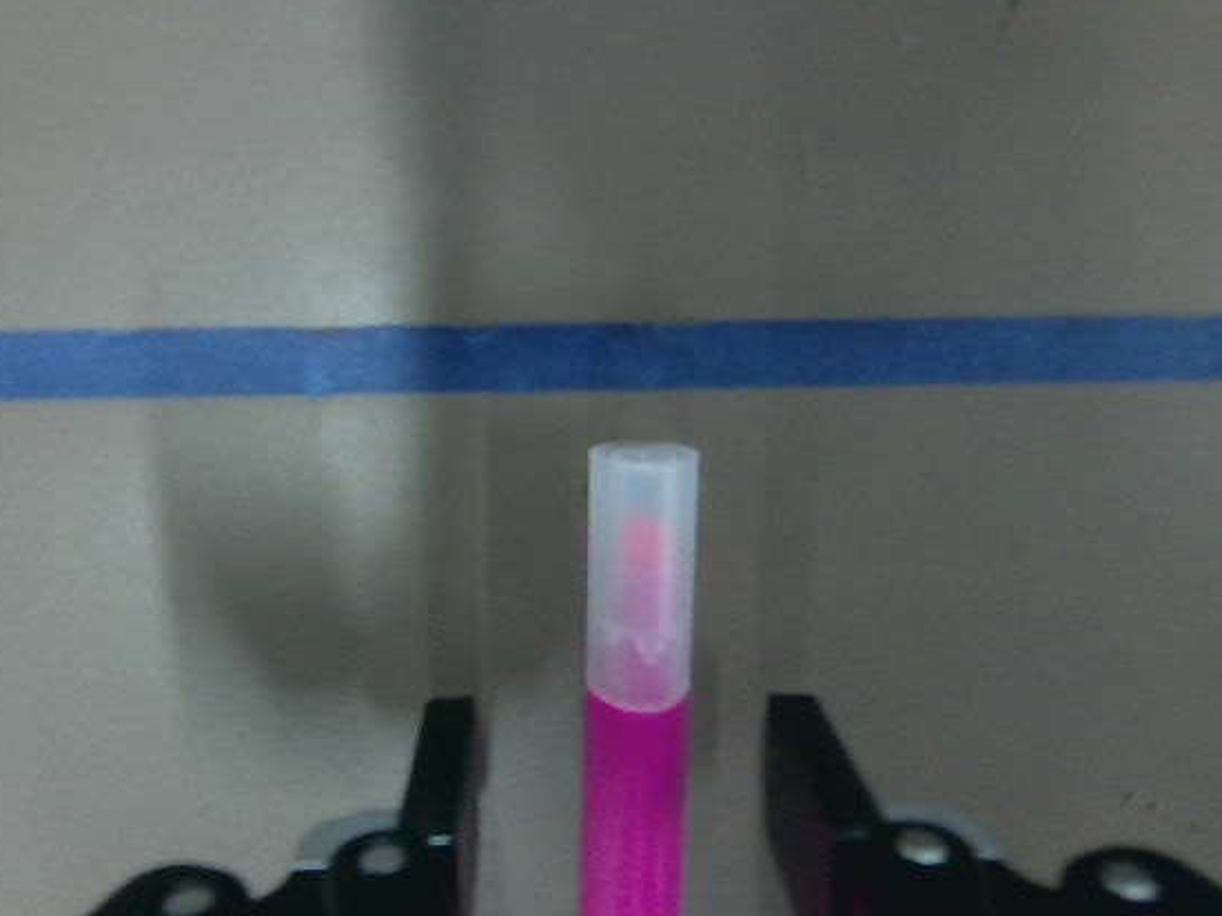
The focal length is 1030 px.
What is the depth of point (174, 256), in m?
0.15
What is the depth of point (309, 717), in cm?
16.1
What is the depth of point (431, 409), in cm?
15.4
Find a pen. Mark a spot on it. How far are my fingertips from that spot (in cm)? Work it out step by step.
Where the fingertips would meet: at (620, 756), depth ≈ 16.0 cm
Pen: at (639, 482), depth ≈ 15.0 cm
Ahead = object depth - fingertip depth = 15.0 - 16.0 = -1.0 cm
Right of the fingertips ≈ 0.2 cm
Down from the fingertips ≈ -4.4 cm
Total distance = √(ahead² + right² + down²) = √((-1.0)² + 0.2² + (-4.4)²) = 4.5 cm
